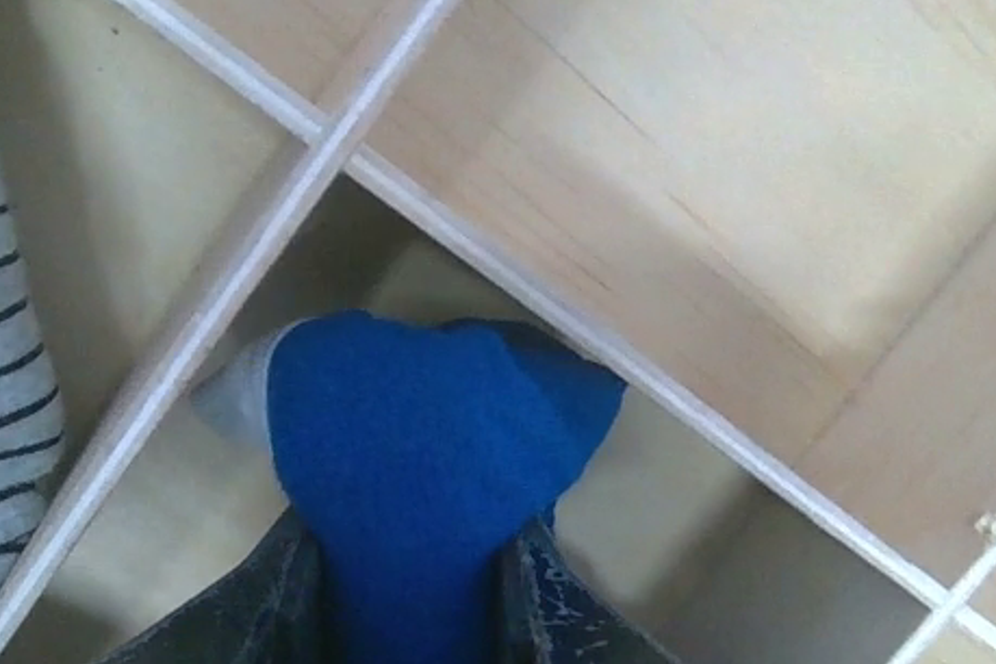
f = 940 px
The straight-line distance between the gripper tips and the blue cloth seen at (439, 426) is 0.042 m.
